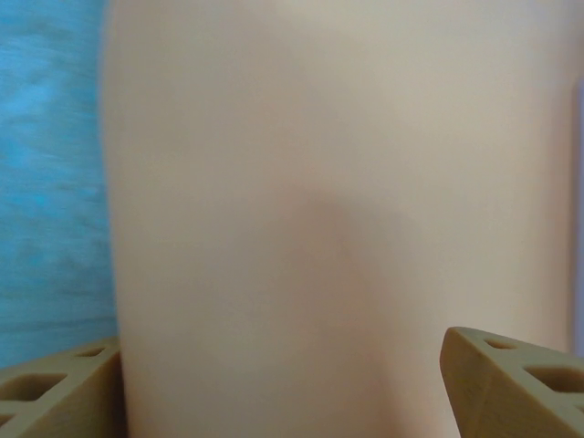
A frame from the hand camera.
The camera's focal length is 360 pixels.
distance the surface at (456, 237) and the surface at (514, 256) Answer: 1.2 in.
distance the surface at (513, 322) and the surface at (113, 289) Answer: 5.7 in.
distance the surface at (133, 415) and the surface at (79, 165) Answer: 2.7 in.
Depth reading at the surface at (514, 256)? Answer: 5.7 in.
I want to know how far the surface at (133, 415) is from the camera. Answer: 3.4 in.
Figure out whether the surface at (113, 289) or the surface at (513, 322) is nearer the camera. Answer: The surface at (113, 289).
